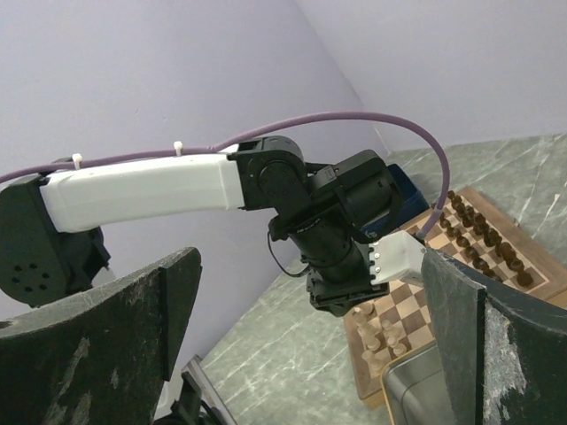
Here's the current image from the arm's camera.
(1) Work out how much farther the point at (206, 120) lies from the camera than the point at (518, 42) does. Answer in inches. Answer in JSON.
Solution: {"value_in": 10}
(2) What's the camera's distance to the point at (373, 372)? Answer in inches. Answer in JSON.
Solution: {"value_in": 19}
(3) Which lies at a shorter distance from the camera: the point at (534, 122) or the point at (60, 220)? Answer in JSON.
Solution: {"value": "point at (60, 220)"}
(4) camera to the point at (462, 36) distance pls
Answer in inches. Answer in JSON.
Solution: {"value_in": 26}
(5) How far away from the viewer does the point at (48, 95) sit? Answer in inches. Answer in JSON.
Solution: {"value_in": 28}
